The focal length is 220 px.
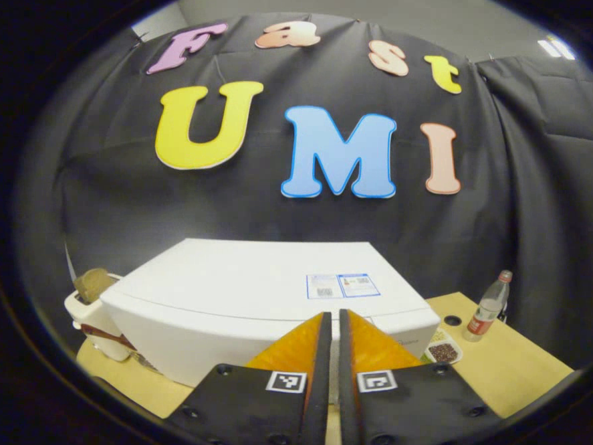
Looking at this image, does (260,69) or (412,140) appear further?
(412,140)

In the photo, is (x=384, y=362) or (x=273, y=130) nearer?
(x=384, y=362)

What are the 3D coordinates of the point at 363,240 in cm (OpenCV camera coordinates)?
(21.1, 6.6, 65.2)

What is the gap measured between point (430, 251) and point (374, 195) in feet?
1.06

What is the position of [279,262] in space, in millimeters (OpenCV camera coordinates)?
(-29, 74, 344)

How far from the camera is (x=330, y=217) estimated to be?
631mm

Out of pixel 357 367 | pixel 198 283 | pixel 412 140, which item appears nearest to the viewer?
pixel 357 367

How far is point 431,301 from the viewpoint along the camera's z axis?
0.57 meters

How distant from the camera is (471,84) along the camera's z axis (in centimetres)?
58.3

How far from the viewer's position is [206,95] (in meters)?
0.52

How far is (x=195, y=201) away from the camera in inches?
22.25

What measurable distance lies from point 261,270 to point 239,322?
0.424ft

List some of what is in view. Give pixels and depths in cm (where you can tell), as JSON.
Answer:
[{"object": "white divided tray", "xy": [443, 350], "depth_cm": 33.5}, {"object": "wooden table", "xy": [511, 371]}, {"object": "white toaster", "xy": [91, 311]}, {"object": "white microwave", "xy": [255, 290], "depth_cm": 25.6}, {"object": "plastic water bottle", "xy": [490, 305]}]

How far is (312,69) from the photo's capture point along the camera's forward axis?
0.55 metres

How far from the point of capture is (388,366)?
69 millimetres

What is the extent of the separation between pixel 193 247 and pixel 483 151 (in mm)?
1114

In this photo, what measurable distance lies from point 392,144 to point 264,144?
41.4cm

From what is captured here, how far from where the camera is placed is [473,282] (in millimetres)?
646
